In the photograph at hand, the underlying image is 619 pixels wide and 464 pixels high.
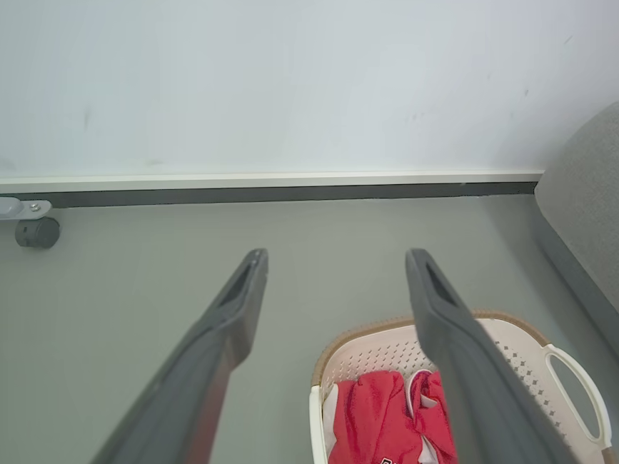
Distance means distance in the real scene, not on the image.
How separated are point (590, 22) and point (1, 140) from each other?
37.92 inches

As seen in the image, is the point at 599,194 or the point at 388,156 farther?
the point at 388,156

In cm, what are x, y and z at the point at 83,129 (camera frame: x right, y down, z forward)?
(-35.9, -16.3, 57.9)

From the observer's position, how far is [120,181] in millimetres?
645

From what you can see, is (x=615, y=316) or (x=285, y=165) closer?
(x=615, y=316)

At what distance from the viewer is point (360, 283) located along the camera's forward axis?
23.65 inches

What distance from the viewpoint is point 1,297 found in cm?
54.6

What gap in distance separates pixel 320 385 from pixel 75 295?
0.421 meters

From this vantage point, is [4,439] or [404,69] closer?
[4,439]

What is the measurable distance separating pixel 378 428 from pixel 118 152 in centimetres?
59.0

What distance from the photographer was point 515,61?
56.5cm

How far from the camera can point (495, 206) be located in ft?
2.497

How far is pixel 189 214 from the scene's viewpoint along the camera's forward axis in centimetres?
68.5

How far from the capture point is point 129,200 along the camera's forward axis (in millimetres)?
682

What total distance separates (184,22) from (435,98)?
15.97 inches

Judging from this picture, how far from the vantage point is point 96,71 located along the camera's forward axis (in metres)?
0.519

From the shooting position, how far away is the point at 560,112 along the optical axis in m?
0.643

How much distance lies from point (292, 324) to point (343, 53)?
0.422 m

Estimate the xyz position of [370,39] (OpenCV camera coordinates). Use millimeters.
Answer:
(91, -287, 523)

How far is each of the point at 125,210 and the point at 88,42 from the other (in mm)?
292

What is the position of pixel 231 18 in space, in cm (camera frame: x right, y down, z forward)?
(-10.4, -28.9, 48.8)
